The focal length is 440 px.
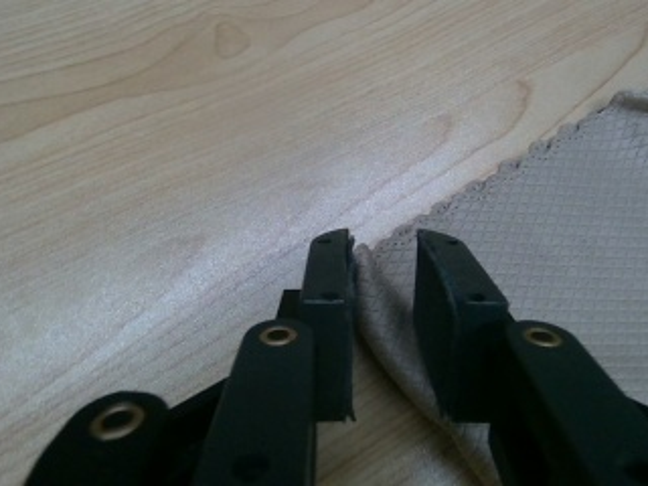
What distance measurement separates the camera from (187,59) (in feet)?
0.45

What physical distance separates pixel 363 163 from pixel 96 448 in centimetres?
9.7

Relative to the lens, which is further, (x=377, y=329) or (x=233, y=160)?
(x=233, y=160)

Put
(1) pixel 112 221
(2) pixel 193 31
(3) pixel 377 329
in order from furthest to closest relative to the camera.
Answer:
(2) pixel 193 31 > (1) pixel 112 221 > (3) pixel 377 329

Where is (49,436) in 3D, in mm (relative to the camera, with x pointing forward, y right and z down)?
(96, -59, 42)

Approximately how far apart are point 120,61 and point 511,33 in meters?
0.13

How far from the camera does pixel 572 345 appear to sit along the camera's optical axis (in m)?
0.06

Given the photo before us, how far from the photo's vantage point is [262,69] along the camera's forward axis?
0.454 ft

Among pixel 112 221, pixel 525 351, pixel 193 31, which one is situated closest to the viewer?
pixel 525 351

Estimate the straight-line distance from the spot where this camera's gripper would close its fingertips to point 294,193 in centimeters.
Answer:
3.2

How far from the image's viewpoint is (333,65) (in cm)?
14.1

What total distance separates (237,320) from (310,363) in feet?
0.16

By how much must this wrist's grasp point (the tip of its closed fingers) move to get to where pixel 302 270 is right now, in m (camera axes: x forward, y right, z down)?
(0.002, -0.019, 0.000)

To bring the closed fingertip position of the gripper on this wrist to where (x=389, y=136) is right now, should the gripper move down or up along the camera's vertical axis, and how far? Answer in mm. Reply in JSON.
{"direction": "up", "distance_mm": 40}

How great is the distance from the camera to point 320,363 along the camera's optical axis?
0.07 meters

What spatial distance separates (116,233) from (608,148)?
139mm

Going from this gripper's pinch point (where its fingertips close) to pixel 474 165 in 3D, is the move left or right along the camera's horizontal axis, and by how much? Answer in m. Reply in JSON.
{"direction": "right", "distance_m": 0.032}

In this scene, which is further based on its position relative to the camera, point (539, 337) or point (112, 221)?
point (112, 221)

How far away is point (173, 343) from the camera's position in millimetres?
106

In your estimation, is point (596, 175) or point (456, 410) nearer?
point (456, 410)

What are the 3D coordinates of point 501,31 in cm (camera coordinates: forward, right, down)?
(15.3, 6.3, -7.5)

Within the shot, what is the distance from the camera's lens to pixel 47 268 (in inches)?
4.33

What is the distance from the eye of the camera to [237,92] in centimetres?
13.4

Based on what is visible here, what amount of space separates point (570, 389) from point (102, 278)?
0.10 metres

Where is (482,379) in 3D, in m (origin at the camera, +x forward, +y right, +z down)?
(0.072, 0.026, 0.023)

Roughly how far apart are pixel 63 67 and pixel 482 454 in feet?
0.49

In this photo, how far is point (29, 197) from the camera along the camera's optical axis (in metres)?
0.12
